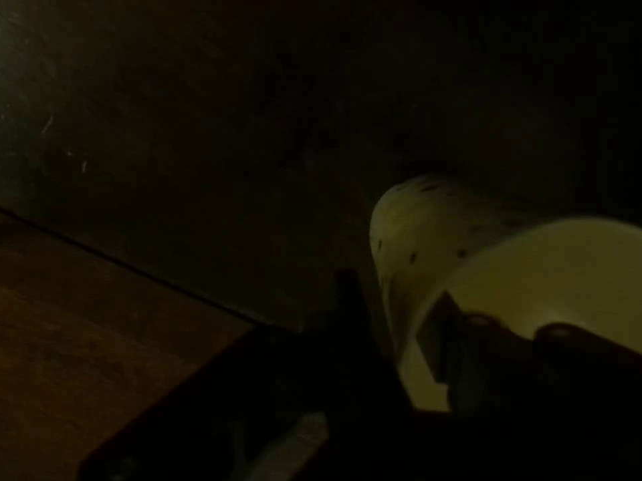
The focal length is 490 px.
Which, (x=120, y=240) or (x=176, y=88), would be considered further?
(x=120, y=240)

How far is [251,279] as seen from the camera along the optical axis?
244 millimetres

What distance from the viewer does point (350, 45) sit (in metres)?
0.206

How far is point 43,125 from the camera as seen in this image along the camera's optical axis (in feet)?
0.669

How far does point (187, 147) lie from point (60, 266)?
87mm

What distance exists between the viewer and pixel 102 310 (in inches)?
9.53

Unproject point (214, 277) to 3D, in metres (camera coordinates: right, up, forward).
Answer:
(-0.053, -0.018, 0.242)

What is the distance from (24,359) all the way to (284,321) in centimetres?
13.7

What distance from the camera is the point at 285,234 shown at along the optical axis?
0.237 m

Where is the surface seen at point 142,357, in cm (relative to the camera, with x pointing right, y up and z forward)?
(-9.5, -6.2, 25.6)

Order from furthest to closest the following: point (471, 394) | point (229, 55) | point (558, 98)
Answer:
point (558, 98) → point (229, 55) → point (471, 394)

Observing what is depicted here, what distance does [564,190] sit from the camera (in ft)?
0.798

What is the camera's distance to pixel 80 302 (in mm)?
239

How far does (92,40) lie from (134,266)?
10.2 cm

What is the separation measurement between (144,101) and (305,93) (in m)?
0.068

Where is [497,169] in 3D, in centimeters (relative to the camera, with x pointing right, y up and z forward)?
(8.3, 3.4, 23.5)

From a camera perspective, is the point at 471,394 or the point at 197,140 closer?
the point at 471,394

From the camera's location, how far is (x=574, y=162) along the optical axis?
0.238m

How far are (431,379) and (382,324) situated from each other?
0.352 ft

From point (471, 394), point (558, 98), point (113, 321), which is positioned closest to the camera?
point (471, 394)

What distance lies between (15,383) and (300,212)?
0.586ft

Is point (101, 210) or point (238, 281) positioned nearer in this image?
point (101, 210)

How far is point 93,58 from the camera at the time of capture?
19.6 centimetres
